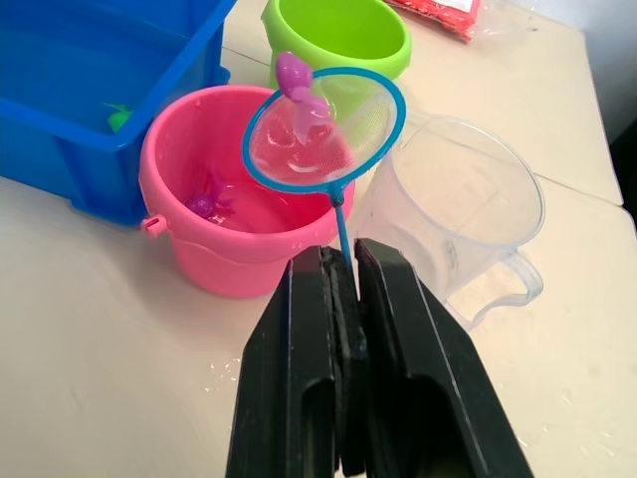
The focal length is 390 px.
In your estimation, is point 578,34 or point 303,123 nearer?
point 303,123

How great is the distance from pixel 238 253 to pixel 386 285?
0.13m

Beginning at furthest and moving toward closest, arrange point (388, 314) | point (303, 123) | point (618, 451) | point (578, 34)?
point (578, 34) → point (618, 451) → point (303, 123) → point (388, 314)

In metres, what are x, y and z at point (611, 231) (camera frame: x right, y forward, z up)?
(0.283, 0.372, 0.005)

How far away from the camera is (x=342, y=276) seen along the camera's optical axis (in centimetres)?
7.6

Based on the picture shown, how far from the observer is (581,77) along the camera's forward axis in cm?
55.0

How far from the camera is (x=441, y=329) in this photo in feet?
0.21

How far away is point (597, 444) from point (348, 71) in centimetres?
28.5

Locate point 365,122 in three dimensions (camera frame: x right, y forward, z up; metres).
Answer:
(0.022, 0.180, 0.052)

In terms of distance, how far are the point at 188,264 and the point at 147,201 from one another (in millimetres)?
47

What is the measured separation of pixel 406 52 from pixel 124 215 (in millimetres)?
227

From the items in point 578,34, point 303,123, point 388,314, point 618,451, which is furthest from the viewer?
point 578,34

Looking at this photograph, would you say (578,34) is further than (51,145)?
Yes

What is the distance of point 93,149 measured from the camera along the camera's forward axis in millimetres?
192

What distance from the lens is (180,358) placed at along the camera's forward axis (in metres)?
0.23

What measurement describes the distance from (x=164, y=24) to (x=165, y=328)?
0.865ft

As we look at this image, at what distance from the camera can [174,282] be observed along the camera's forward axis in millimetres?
249

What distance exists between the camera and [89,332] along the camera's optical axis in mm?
227

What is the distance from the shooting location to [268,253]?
188mm

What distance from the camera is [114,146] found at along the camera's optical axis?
191 millimetres

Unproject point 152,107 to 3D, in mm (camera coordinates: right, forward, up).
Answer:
(-90, 208, 70)

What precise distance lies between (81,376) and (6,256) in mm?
93

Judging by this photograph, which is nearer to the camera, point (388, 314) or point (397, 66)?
point (388, 314)
